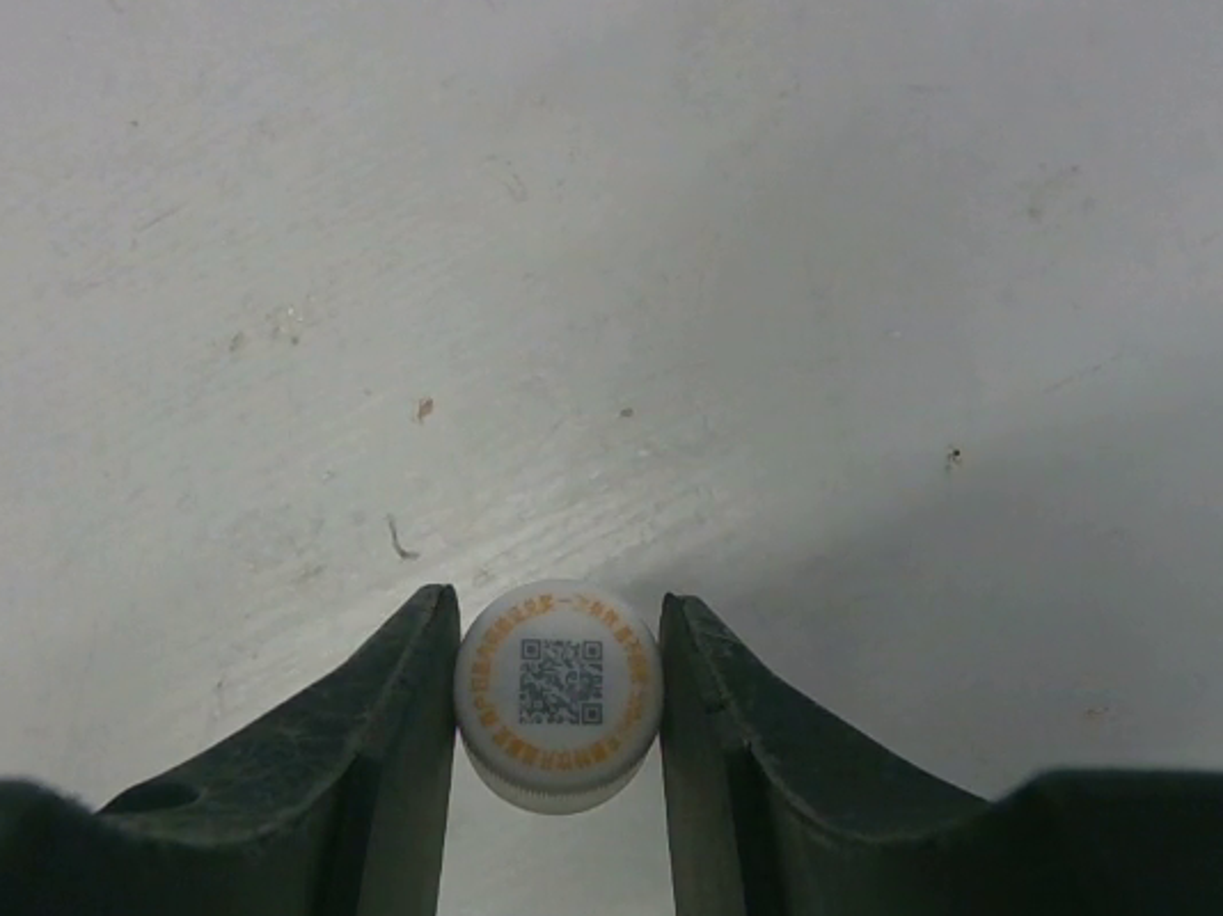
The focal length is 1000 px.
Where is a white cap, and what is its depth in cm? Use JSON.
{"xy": [555, 681], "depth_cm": 13.0}
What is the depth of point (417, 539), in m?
0.208
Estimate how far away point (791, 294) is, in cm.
19.7
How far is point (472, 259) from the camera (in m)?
0.210
